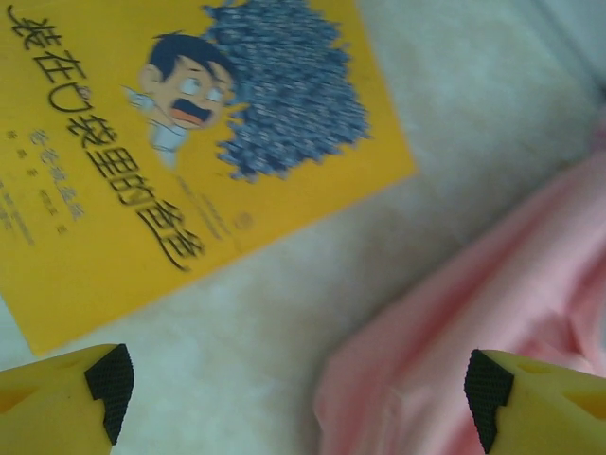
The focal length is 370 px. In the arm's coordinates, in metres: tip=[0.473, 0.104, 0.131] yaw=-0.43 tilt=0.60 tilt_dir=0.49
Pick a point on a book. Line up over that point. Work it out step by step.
Book: at (142, 161)
Where the gripper would land: (218, 297)
Error right in the image ≈ -0.038 m
Error up in the image ≈ 0.067 m
Image right, in the arm's axes = (cos(yaw), sin(yaw)) = (cos(-0.43), sin(-0.43)) = (0.909, -0.417)
Image up, in the arm's axes = (-sin(yaw), cos(yaw)) = (0.417, 0.909)
Move = error right × image right + error up × image up = -0.038 × (0.909, -0.417) + 0.067 × (0.417, 0.909) = (-0.007, 0.077) m
New position = tip + move = (0.473, 0.104) + (-0.007, 0.077) = (0.466, 0.181) m
Length of the move = √((-0.007)² + 0.077²) = 0.077 m
Lined up already (within 0.02 m)? 0.077 ≥ 0.02, so no
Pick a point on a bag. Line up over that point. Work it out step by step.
Bag: at (473, 304)
Where the gripper would land: (218, 297)
Error right in the image ≈ 0.108 m
Error up in the image ≈ 0.000 m
Image right, in the arm's axes = (cos(yaw), sin(yaw)) = (cos(-0.43), sin(-0.43)) = (0.909, -0.417)
Image up, in the arm's axes = (-sin(yaw), cos(yaw)) = (0.417, 0.909)
Move = error right × image right + error up × image up = 0.108 × (0.909, -0.417) + 0.000 × (0.417, 0.909) = (0.098, -0.045) m
New position = tip + move = (0.473, 0.104) + (0.098, -0.045) = (0.571, 0.059) m
Length of the move = √(0.098² + (-0.045)²) = 0.108 m
Lined up already (within 0.02 m)? 0.108 ≥ 0.02, so no
